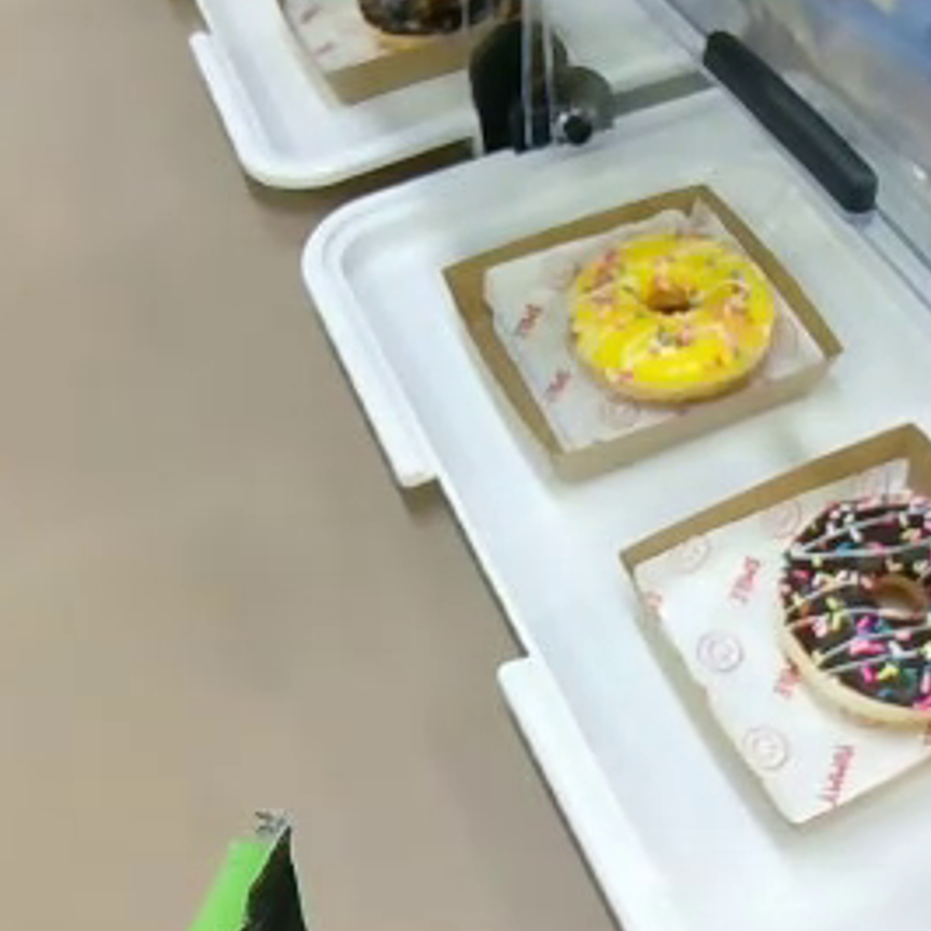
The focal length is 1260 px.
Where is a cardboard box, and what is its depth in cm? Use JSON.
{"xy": [673, 421], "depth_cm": 53.3}
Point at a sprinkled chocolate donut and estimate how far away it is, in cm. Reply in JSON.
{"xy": [901, 596], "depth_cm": 45.9}
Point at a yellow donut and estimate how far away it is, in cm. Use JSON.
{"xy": [673, 313], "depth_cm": 55.9}
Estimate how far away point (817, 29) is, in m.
0.423
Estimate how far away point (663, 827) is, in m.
0.447
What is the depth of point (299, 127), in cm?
68.6
